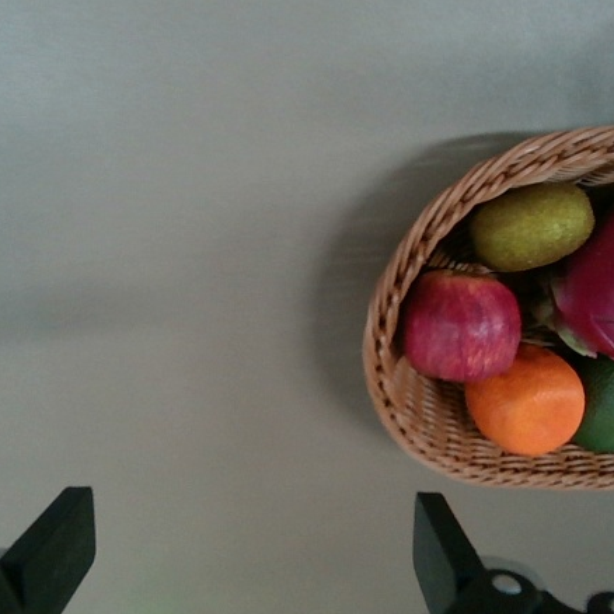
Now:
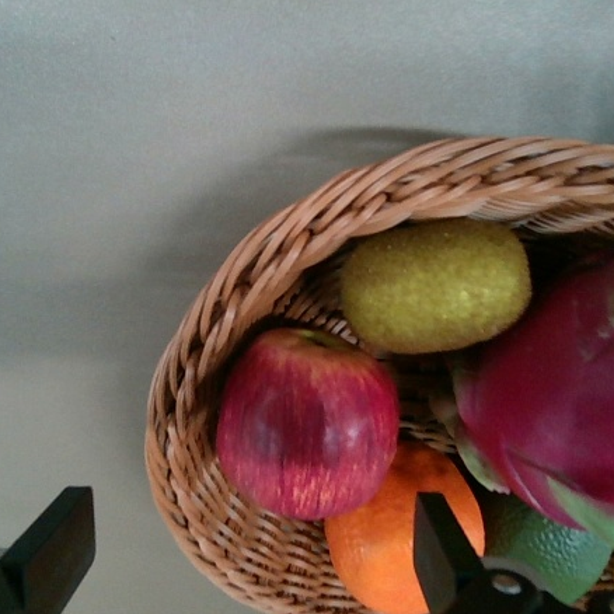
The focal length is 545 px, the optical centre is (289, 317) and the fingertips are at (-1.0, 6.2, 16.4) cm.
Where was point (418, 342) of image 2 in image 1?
[530, 259]
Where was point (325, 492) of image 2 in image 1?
[487, 358]
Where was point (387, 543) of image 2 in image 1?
[522, 398]
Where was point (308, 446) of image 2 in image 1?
[475, 329]
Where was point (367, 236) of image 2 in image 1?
[486, 202]
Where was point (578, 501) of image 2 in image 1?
out of view
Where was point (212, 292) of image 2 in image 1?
[408, 244]
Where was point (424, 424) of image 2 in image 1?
[524, 331]
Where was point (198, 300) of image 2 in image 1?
[398, 251]
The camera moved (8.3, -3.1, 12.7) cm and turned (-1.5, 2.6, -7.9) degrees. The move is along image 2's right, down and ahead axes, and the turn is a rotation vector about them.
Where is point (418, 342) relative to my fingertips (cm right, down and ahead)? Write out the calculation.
In image 1: (530, 259)
Lens distortion: small
Without the rotation = (530, 259) rotated by (1.5, -2.6, 7.9) degrees = (508, 277)
Shift in x = 508 - 418 = 90 px
Pixels from centre = 508 - 289 = 219 px
Depth = (focal length · move right - pixels from centre · move ahead) / shift = (545 · 8.3 - 219 · 12.7) / 90 = (4523.5 - 2781.3) / 90 = 1742.2 / 90 = 19.4 cm
Right of the camera = (x - centre x) · depth / focal length = (418 - 289) · 19.4 / 545 = 4.6 cm
Down from the camera = (y - centre y) · depth / focal length = (342 - 317) · 19.4 / 545 = 0.9 cm
Offset = (right, down, depth) - fingertips = (4.6, 0.9, 19.4) - (-1.0, 6.2, 16.4) = (5.6, -5.3, 3.0) cm
Between the fingers? no
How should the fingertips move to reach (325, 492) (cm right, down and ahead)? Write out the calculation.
In image 1: (487, 358)
Lens distortion: small
Without the rotation = (487, 358) rotated by (1.5, -2.6, 7.9) degrees = (453, 368)
Shift in x = 453 - 325 = 128 px
Pixels from centre = 453 - 289 = 164 px
Depth = (focal length · move right - pixels from centre · move ahead) / shift = (545 · 8.3 - 164 · 12.7) / 128 = (4523.5 - 2082.8) / 128 = 2440.7 / 128 = 19.1 cm
Right of the camera = (x - centre x) · depth / focal length = (325 - 289) · 19.1 / 545 = 1.3 cm
Down from the camera = (y - centre y) · depth / focal length = (492 - 317) · 19.1 / 545 = 6.1 cm
Offset = (right, down, depth) - fingertips = (1.3, 6.1, 19.1) - (-1.0, 6.2, 16.4) = (2.3, -0.1, 2.7) cm
Between the fingers? no
